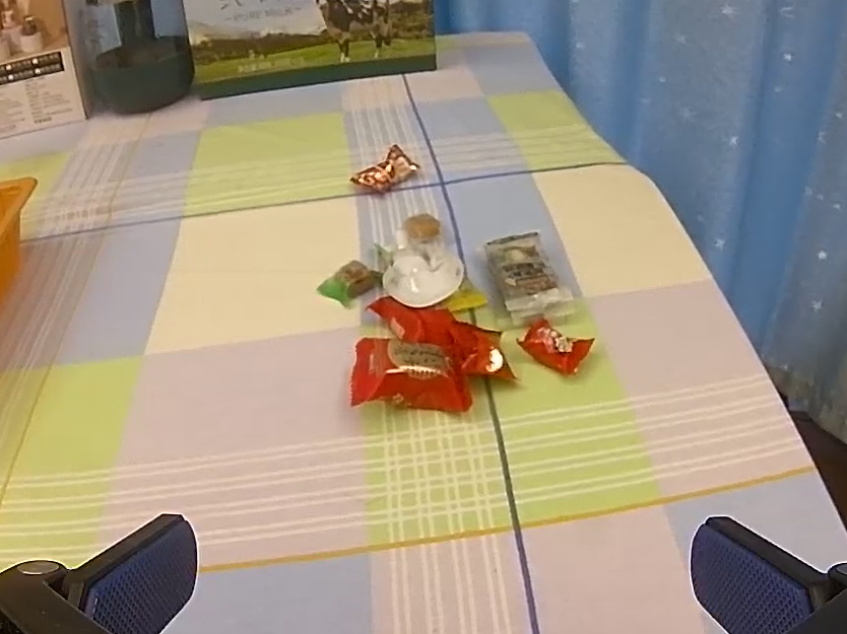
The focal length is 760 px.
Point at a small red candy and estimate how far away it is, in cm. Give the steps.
Location: (556, 350)
Opposite edges: (526, 331), (583, 360)
Size in the image = sqrt((583 - 526)^2 + (360 - 331)^2) = 64 px
Physical size ≈ 3.8 cm
Distance = focal length * physical size / size in the image = 760 * 3.8 / 64 = 45.1 cm
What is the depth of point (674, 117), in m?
1.023
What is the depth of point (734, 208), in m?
1.087
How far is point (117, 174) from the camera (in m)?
0.677
